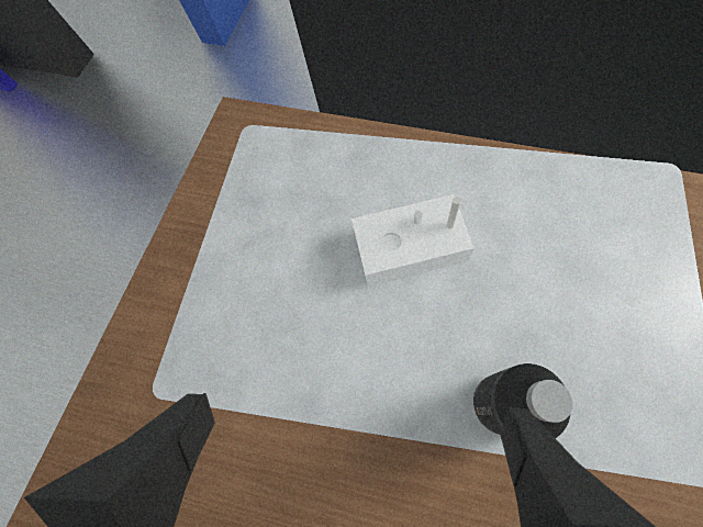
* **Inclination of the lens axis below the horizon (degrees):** 67
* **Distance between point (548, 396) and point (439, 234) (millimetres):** 224
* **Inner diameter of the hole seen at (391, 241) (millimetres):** 25
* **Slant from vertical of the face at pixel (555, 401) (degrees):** 90
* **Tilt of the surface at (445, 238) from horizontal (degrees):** 0
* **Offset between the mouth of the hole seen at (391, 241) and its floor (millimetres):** 5
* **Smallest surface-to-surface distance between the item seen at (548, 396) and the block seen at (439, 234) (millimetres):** 140
